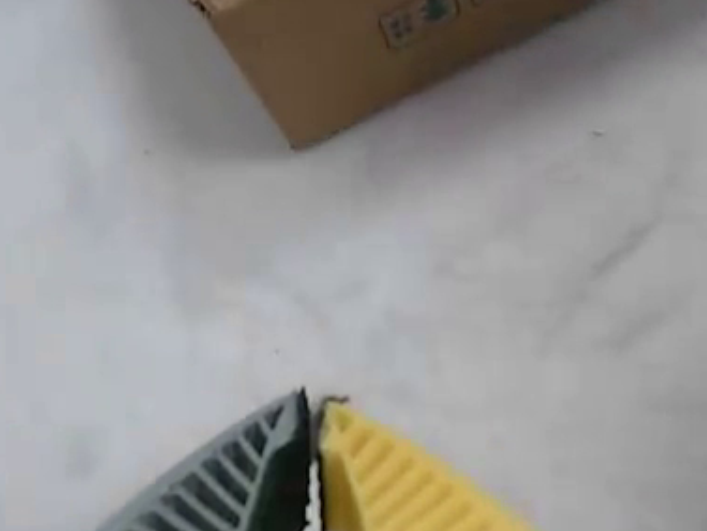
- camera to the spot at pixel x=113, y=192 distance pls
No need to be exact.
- About 23 centimeters.
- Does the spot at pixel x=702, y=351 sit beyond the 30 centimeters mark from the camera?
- Nope.
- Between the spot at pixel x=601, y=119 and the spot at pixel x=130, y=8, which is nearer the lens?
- The spot at pixel x=601, y=119.
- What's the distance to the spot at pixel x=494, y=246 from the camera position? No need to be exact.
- About 19 centimeters.
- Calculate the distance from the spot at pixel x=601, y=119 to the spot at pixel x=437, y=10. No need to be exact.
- About 5 centimeters.
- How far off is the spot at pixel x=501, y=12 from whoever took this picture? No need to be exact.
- About 21 centimeters.
